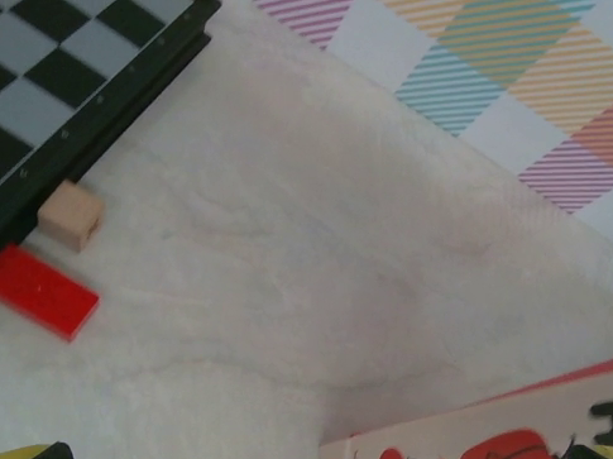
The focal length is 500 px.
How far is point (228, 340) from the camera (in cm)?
36.4
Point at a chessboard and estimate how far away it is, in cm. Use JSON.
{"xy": [38, 68], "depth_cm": 33.5}
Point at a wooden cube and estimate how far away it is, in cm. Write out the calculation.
Location: (72, 213)
Opposite edges: (56, 239), (85, 191)
Span in the image = sqrt((85 - 56)^2 + (239 - 191)^2) = 56 px
Physical span ≈ 3.7 cm
Depth = focal length * physical span / span in the image = 500 * 3.7 / 56 = 33.0 cm
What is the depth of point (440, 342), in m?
0.45
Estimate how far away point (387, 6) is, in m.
0.47
